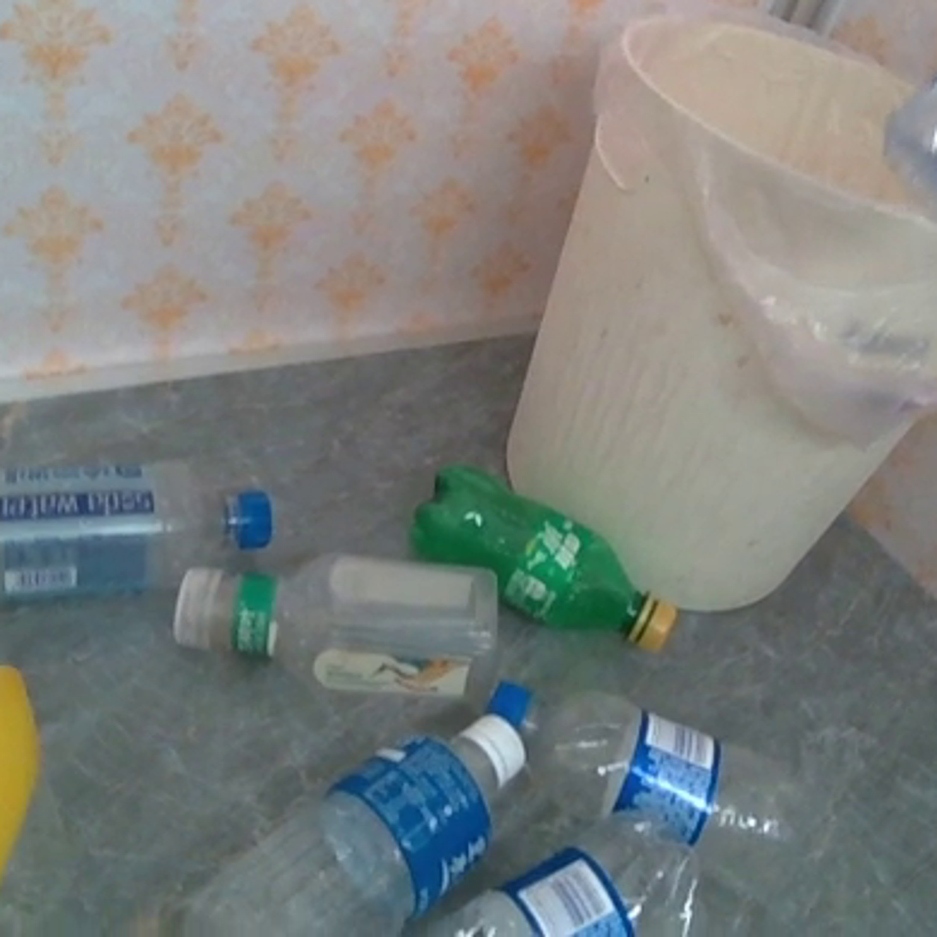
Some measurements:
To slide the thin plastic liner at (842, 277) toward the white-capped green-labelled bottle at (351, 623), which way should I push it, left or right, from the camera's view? left
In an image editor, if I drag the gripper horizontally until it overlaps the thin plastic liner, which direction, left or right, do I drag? right
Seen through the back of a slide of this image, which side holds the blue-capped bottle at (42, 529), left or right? right
